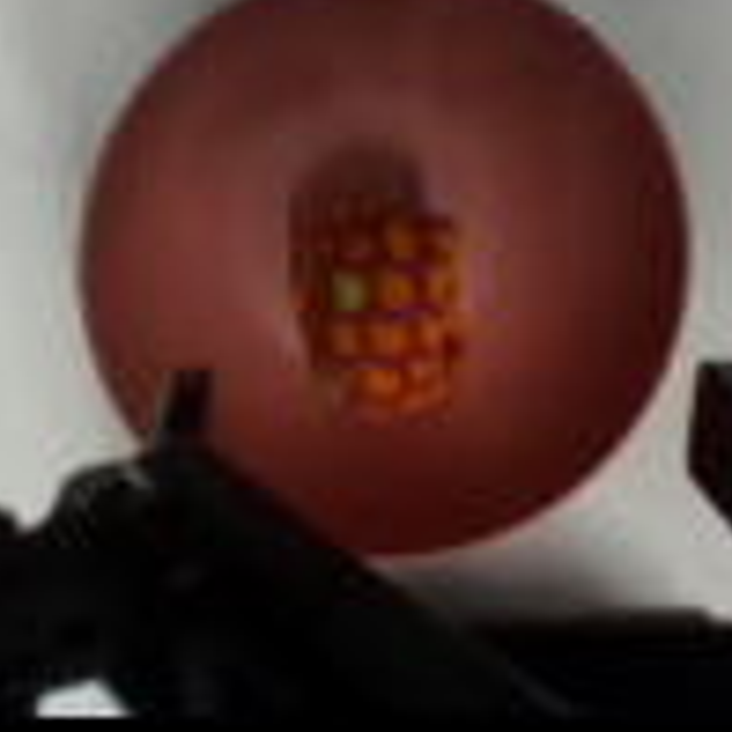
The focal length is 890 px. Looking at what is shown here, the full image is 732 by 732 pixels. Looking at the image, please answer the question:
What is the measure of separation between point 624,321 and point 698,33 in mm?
107

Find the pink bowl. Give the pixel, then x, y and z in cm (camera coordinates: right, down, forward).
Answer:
(188, 166), at (-5.8, -6.5, 28.2)

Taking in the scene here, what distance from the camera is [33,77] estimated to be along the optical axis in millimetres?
286

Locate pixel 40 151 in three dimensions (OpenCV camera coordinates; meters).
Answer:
(-0.112, -0.073, 0.292)

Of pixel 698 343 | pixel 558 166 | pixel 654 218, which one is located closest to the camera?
pixel 654 218

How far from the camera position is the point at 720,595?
1.184ft

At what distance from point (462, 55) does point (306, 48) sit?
4.9cm

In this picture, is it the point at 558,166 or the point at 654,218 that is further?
the point at 558,166

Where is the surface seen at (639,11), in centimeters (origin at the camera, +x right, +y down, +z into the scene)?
(9.2, -12.0, 30.1)

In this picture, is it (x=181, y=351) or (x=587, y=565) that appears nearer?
(x=181, y=351)

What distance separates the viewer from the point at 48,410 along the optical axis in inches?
12.44

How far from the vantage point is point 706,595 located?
1.182 feet

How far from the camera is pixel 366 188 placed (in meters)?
0.305

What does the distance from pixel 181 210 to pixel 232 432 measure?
0.076 meters

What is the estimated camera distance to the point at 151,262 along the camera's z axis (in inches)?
10.96

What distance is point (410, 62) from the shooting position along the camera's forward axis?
28.6 centimetres

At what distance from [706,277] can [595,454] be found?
9.3 centimetres

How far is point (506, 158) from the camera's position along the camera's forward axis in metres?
0.301

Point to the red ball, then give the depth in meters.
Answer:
(380,299), 0.269 meters
